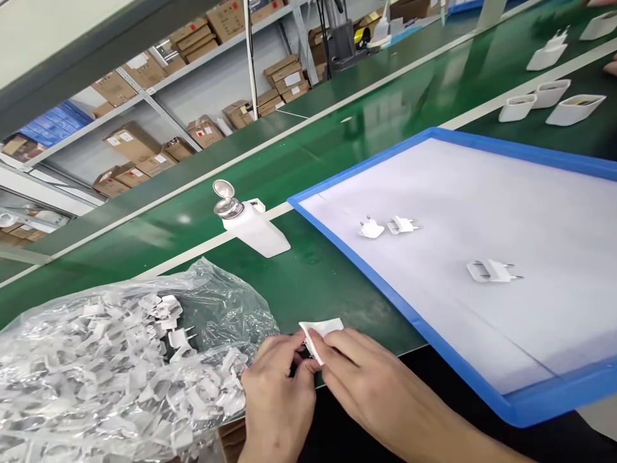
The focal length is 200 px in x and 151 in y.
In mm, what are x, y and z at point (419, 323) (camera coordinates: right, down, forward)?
(116, 132, 244)

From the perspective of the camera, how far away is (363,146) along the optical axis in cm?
166.3

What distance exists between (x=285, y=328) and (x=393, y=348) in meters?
0.14

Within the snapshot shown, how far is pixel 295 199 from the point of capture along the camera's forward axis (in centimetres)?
42.8

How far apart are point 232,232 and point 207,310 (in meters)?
0.21

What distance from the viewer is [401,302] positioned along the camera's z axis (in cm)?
25.9

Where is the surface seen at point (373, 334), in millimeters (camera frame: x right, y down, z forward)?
(80, 172, 275)

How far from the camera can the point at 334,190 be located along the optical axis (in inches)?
17.13

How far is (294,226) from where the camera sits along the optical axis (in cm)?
42.0

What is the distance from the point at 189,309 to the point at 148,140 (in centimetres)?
334.4

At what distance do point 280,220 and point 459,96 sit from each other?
1.15 metres

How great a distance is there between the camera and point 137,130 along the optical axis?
88.63 inches

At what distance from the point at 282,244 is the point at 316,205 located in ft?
0.44

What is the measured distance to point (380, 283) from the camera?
275mm

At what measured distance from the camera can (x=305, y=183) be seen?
578 mm

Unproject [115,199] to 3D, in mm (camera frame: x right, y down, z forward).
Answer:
(-1154, -257, 1022)

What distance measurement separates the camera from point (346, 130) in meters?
1.50

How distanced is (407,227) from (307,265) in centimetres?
17.1
